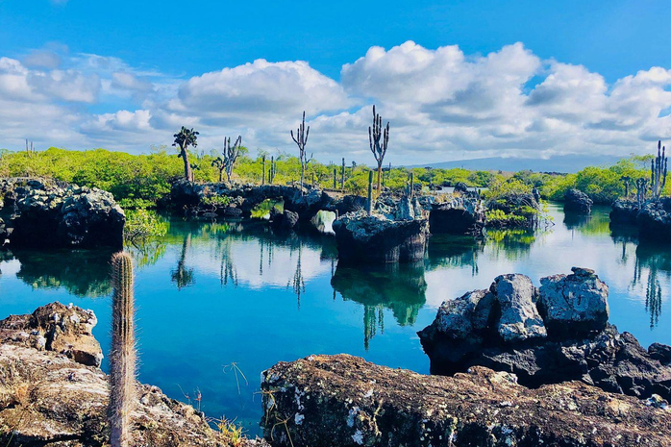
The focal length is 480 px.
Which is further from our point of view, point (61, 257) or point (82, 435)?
point (61, 257)

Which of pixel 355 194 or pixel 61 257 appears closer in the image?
pixel 61 257

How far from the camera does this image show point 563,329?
1063 cm

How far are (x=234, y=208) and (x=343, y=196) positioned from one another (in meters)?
11.4

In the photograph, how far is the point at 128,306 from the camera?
4.20 m

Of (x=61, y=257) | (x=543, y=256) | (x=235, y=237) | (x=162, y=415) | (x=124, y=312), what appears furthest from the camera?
(x=235, y=237)

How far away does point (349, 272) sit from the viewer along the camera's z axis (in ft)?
71.0

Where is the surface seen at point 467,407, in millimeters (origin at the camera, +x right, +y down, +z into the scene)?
(1155, 1607, 4222)

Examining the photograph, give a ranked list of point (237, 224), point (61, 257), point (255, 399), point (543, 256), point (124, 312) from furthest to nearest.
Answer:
point (237, 224)
point (543, 256)
point (61, 257)
point (255, 399)
point (124, 312)

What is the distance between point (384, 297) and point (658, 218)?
25857 millimetres

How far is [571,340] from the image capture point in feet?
33.8

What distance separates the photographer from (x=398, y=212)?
2391 centimetres

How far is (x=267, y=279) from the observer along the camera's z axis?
19751mm

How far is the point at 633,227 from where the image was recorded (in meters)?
42.7

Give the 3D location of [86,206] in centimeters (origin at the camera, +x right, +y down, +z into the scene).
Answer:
(-1233, -85, 2368)

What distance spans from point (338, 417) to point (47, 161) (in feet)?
216

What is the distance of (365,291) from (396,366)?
24.6 feet

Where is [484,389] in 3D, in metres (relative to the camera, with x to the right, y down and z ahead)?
(1.56, 1.73, 5.04)

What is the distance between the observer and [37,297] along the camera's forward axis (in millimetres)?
15209

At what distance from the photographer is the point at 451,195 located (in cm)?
3628

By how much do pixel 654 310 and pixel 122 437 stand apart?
1693 cm

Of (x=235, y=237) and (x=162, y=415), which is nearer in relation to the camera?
(x=162, y=415)

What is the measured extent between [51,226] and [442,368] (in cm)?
2155
